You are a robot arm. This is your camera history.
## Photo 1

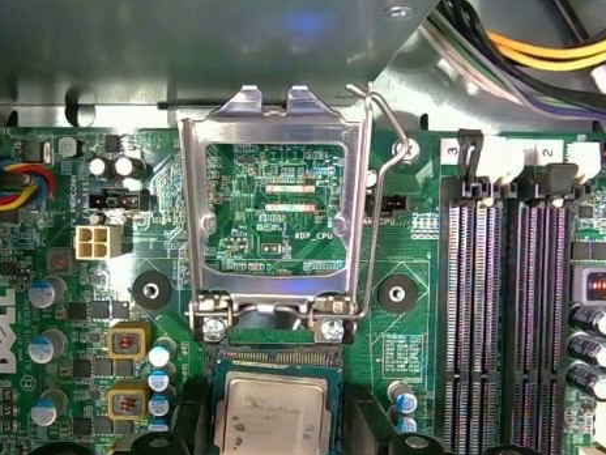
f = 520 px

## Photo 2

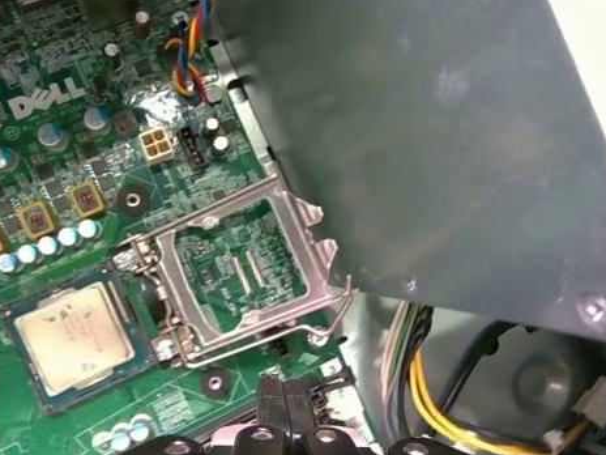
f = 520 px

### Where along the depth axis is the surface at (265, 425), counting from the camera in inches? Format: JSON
{"answer_in": 4.7}

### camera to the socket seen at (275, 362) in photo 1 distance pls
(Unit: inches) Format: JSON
{"answer_in": 6.1}

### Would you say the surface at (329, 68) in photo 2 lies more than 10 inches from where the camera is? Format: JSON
{"answer": false}

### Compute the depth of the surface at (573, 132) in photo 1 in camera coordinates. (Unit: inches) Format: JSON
{"answer_in": 6.5}

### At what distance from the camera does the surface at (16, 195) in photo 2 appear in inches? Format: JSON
{"answer_in": 7.0}

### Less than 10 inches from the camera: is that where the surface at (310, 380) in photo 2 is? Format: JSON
{"answer": true}

